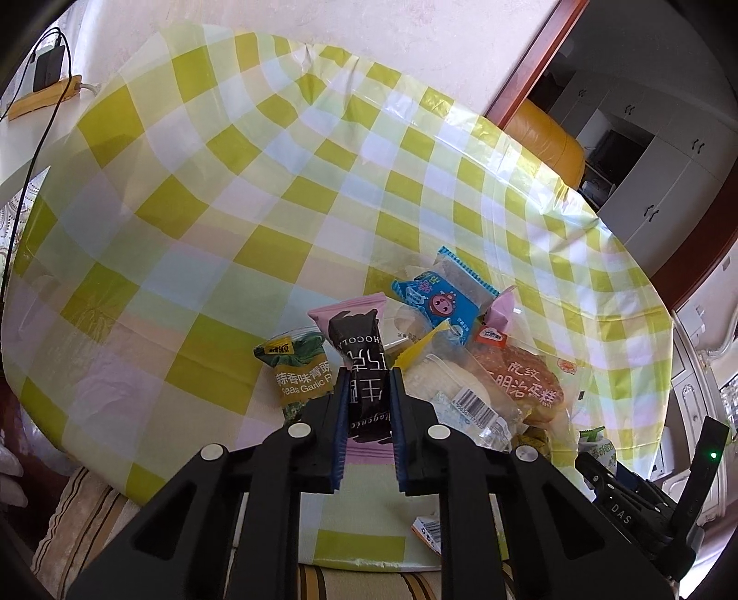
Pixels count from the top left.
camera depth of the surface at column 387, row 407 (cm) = 11
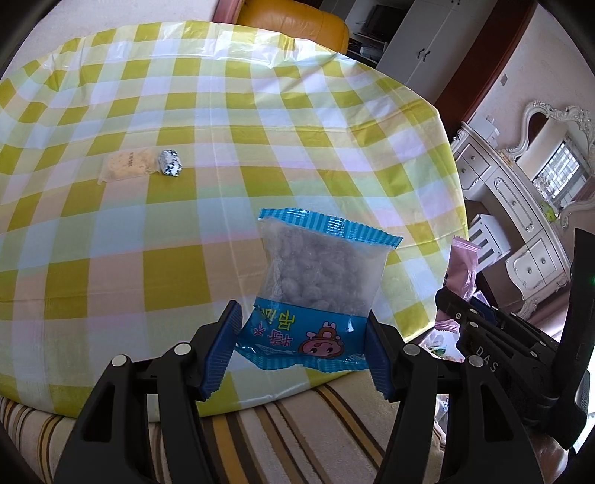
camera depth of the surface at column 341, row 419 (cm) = 13
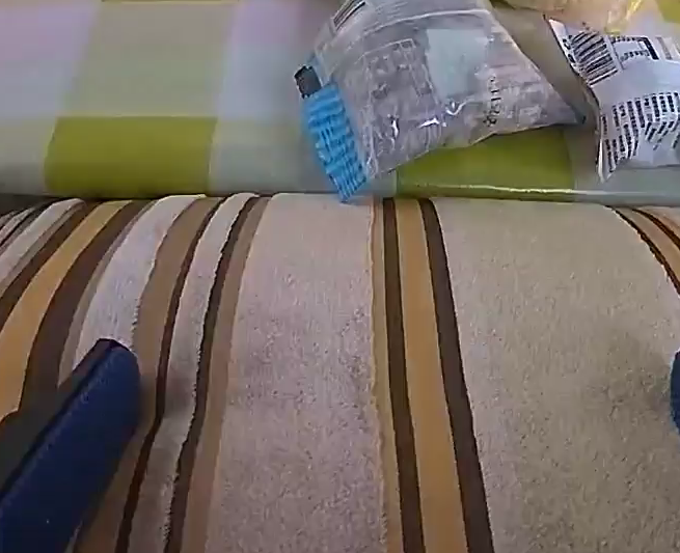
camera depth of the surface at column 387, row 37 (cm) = 17
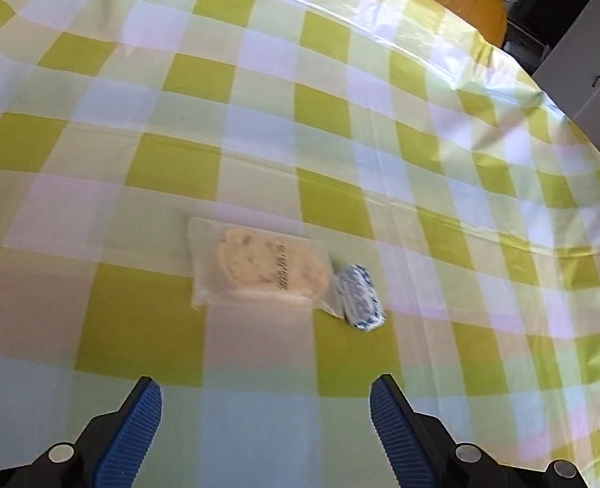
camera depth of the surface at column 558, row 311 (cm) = 32
